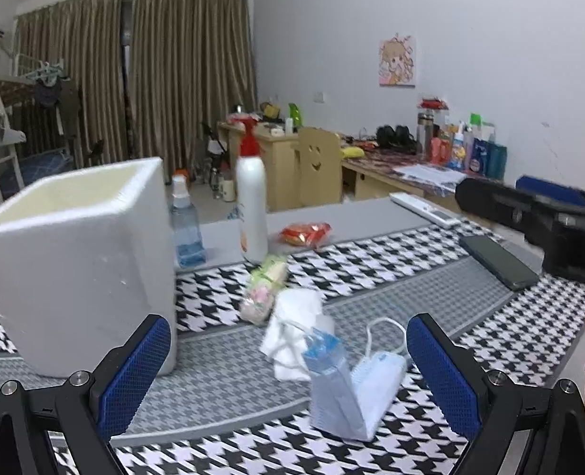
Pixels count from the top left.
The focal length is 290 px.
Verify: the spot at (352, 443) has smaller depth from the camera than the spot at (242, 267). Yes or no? Yes
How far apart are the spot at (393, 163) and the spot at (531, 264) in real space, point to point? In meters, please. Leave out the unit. 0.773
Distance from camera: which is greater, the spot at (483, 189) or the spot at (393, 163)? spot at (393, 163)
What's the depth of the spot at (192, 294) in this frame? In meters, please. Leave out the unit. 0.345
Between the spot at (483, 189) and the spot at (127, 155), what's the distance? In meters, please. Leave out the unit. 3.964
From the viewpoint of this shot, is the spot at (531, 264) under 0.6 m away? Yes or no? Yes
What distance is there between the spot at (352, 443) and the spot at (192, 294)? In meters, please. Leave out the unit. 0.253
